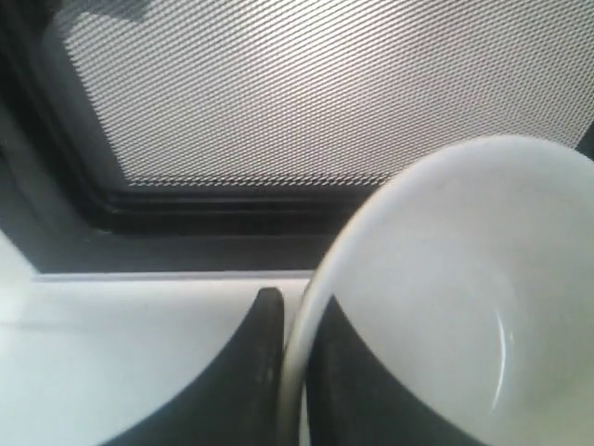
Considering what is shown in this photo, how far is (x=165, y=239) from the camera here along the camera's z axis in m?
0.304

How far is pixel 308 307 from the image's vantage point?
10.4 cm

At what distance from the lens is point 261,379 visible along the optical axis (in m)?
0.076

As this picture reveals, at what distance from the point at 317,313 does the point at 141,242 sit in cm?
22.9

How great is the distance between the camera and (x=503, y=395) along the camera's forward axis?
0.524 feet

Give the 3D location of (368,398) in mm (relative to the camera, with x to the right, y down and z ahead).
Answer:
(11, 30, 71)

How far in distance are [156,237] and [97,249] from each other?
38 millimetres

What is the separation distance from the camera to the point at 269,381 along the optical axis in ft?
0.248

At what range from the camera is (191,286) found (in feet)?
0.992

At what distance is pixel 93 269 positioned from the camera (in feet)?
0.999

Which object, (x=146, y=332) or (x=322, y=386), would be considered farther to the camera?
(x=146, y=332)

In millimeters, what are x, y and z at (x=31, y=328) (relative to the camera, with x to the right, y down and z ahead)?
(-163, 76, 284)

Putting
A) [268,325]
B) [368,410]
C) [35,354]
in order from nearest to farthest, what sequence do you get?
[368,410]
[268,325]
[35,354]

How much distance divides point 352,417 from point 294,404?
3.0 cm

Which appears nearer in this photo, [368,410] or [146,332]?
[368,410]

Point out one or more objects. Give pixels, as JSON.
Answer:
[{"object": "bowl", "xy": [445, 279]}]

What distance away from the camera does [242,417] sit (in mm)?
64
